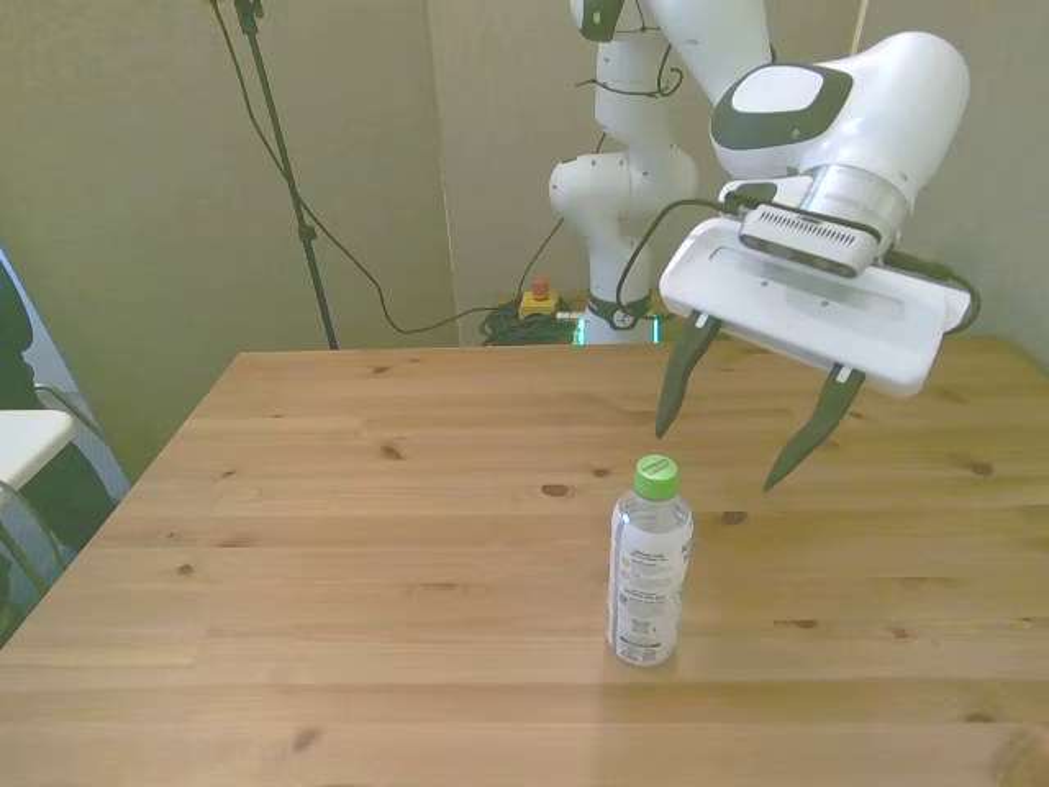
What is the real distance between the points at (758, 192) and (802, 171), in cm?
3.7
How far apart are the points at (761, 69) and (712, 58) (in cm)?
16.4
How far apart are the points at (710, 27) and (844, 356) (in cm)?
39.0
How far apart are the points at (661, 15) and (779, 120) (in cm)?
25.1
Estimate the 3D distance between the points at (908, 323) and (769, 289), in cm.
9.3
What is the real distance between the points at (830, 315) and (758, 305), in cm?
4.9
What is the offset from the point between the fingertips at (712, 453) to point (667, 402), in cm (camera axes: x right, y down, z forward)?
-2.9, -3.7, 1.5
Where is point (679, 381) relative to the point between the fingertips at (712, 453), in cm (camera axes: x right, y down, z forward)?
-2.0, -5.3, 1.7
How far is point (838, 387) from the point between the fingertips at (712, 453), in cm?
9.6
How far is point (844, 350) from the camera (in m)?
0.43
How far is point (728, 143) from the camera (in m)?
0.51
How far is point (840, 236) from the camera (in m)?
0.44
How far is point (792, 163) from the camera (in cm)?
49.4
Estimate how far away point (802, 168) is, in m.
0.48
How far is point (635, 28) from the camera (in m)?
0.79
